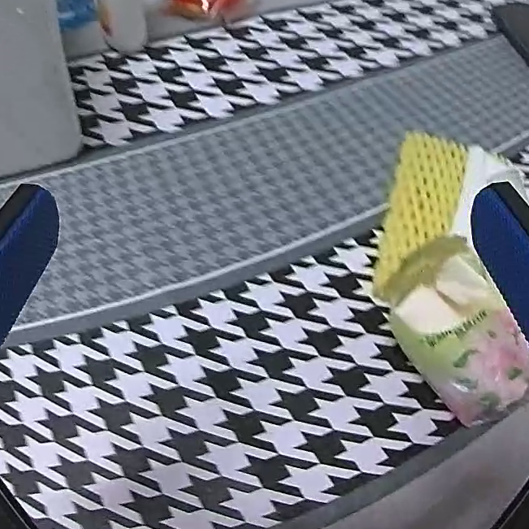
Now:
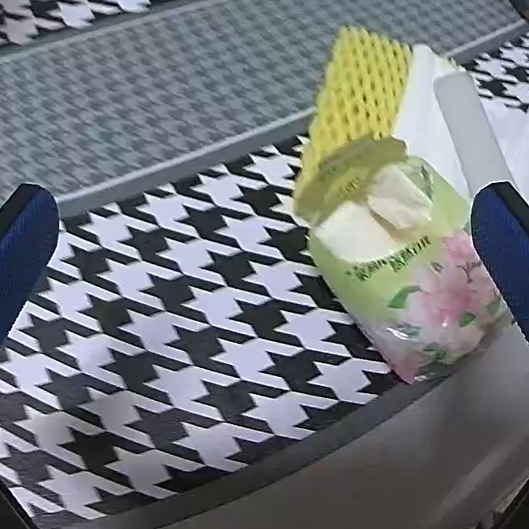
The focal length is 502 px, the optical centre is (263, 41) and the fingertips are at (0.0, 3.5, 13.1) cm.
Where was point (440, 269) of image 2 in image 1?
[494, 335]
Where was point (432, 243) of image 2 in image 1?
[488, 315]
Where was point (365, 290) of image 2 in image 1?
[434, 354]
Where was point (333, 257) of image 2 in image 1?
[409, 329]
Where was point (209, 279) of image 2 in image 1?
[303, 352]
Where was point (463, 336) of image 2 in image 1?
[512, 387]
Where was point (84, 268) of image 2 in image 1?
[197, 345]
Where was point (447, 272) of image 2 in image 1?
[499, 337]
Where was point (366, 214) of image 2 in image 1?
[434, 294]
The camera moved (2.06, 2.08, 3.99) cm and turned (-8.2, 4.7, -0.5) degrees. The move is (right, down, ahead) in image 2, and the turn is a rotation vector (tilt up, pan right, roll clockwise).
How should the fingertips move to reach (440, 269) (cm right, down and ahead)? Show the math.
Match in image 1: (494, 335)
Lens distortion: too large to triangulate
Estimated depth ≈ 14.2 cm
Right of the camera ≈ 5.7 cm
Down from the camera ≈ 7.3 cm
Offset = (right, down, depth) − fingertips = (5.7, 7.3, 14.2) − (0.0, 3.5, 13.1) = (5.7, 3.8, 1.1) cm
Between the fingers? no
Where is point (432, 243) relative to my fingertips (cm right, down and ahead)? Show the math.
Match in image 1: (488, 315)
Lens distortion: too large to triangulate
Estimated depth ≈ 14.7 cm
Right of the camera ≈ 5.5 cm
Down from the camera ≈ 6.6 cm
Offset = (right, down, depth) − fingertips = (5.5, 6.6, 14.7) − (0.0, 3.5, 13.1) = (5.5, 3.1, 1.6) cm
Between the fingers? no
